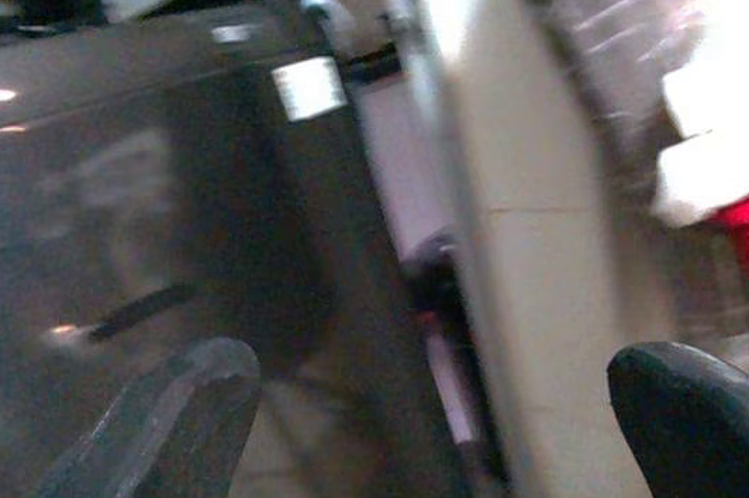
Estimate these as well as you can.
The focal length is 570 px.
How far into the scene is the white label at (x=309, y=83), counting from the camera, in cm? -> 54.6
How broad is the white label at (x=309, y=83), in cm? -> 5.0
